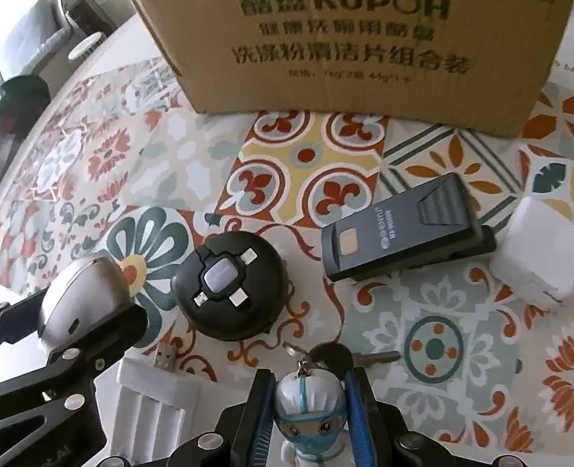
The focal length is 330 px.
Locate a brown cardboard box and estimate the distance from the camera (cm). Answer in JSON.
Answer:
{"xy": [353, 22], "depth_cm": 14.1}

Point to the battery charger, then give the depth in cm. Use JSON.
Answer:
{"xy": [155, 409], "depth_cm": 14.7}

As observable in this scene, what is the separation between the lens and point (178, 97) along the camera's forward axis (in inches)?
10.63

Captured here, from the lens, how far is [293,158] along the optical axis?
20.5 centimetres

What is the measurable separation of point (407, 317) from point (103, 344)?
0.136 meters

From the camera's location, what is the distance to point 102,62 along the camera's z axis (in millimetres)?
383

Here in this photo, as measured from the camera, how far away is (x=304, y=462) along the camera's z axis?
0.094 meters

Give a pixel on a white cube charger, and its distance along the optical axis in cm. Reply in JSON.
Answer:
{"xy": [544, 259], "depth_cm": 11.7}

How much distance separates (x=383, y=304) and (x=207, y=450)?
0.365ft

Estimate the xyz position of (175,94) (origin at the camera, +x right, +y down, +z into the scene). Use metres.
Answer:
(-0.101, -0.130, 0.274)

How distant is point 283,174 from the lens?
20.1cm

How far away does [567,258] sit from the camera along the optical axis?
0.371 feet

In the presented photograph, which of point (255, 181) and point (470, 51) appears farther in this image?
point (255, 181)

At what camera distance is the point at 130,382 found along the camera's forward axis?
0.148 meters

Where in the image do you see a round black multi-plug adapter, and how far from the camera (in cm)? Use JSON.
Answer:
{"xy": [229, 291], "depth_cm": 14.4}

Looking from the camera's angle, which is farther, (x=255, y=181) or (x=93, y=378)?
(x=255, y=181)

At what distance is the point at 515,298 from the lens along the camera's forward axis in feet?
0.451

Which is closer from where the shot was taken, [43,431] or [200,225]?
[43,431]

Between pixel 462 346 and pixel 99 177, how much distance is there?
0.945ft

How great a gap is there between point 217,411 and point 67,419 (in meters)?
0.093

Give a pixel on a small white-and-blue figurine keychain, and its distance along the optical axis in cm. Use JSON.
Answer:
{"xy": [313, 431], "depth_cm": 8.8}

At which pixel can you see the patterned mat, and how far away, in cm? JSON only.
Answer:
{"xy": [440, 345], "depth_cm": 13.6}

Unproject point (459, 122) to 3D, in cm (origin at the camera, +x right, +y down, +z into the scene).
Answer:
(10.6, -7.5, 18.2)
